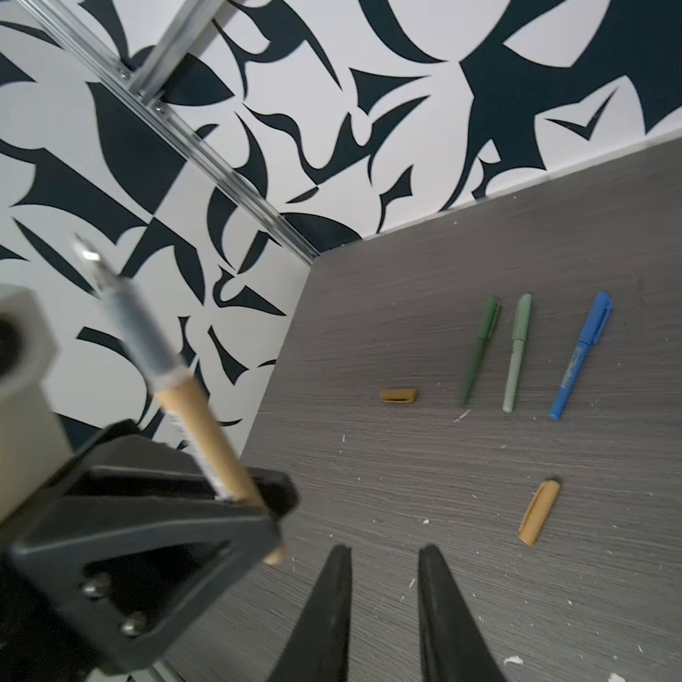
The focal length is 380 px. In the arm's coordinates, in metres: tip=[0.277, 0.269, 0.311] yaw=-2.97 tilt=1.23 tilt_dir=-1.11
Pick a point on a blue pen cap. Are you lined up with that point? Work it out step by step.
Blue pen cap: pixel (602, 306)
Spot straight below the gripper: (631, 627)
Error right in the image ≈ 0.066 m (as if seen from straight overhead; perspective puts the point's pixel left of the landing spot)
Error up in the image ≈ 0.254 m
Image right, in the arm's axes = (cos(yaw), sin(yaw)) = (cos(-2.97), sin(-2.97)) = (-0.985, -0.171)
Image up, in the arm's axes = (-sin(yaw), cos(yaw)) = (0.171, -0.985)
Move = error right × image right + error up × image up = 0.066 × (-0.985, -0.171) + 0.254 × (0.171, -0.985) = (-0.022, -0.261) m
New position = tip + move = (0.277, 0.269) + (-0.022, -0.261) = (0.255, 0.008) m
Distance to move = √((-0.022)² + (-0.261)²) = 0.262 m
Lined up (within 0.02 m)? 0.262 ≥ 0.02, so no
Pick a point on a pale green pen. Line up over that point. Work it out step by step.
Pale green pen: pixel (526, 299)
Spot straight below the gripper: (631, 627)
Error right in the image ≈ -0.003 m
Error up in the image ≈ 0.300 m
Image right, in the arm's axes = (cos(yaw), sin(yaw)) = (cos(-2.97), sin(-2.97)) = (-0.985, -0.171)
Image up, in the arm's axes = (-sin(yaw), cos(yaw)) = (0.171, -0.985)
Move = error right × image right + error up × image up = -0.003 × (-0.985, -0.171) + 0.300 × (0.171, -0.985) = (0.054, -0.295) m
New position = tip + move = (0.277, 0.269) + (0.054, -0.295) = (0.331, -0.026) m
Distance to move = √(0.054² + (-0.295)²) = 0.300 m
Lined up to begin with (within 0.02 m)? 0.300 ≥ 0.02, so no
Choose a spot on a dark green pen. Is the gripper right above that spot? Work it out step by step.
Dark green pen: pixel (492, 306)
Spot straight below the gripper: (631, 627)
Error right in the image ≈ -0.044 m
Error up in the image ≈ 0.313 m
Image right, in the arm's axes = (cos(yaw), sin(yaw)) = (cos(-2.97), sin(-2.97)) = (-0.985, -0.171)
Image up, in the arm's axes = (-sin(yaw), cos(yaw)) = (0.171, -0.985)
Move = error right × image right + error up × image up = -0.044 × (-0.985, -0.171) + 0.313 × (0.171, -0.985) = (0.097, -0.301) m
New position = tip + move = (0.277, 0.269) + (0.097, -0.301) = (0.374, -0.032) m
Distance to move = √(0.097² + (-0.301)²) = 0.316 m
Lined up (within 0.02 m)? 0.316 ≥ 0.02, so no
